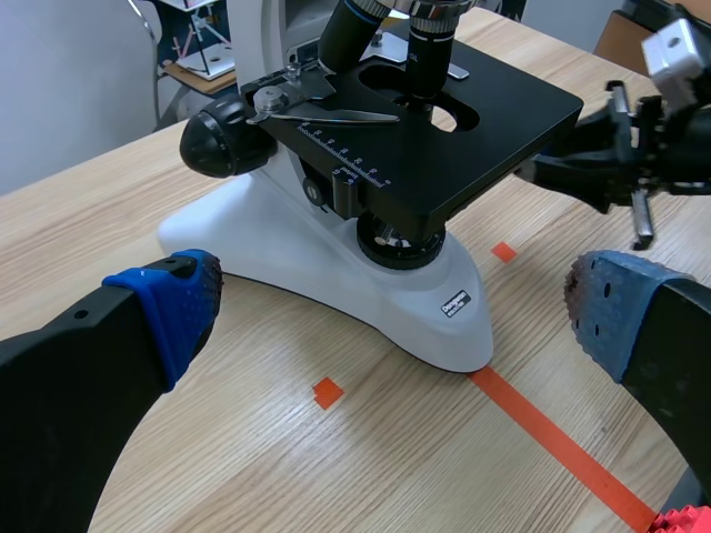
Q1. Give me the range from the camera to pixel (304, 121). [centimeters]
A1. about 21.9 cm

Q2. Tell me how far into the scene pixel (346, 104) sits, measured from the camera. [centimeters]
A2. about 22.7 cm

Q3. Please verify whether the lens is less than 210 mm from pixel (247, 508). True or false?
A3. false

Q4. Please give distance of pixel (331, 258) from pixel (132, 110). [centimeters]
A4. about 129.2 cm

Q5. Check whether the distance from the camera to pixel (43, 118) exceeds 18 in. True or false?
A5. true

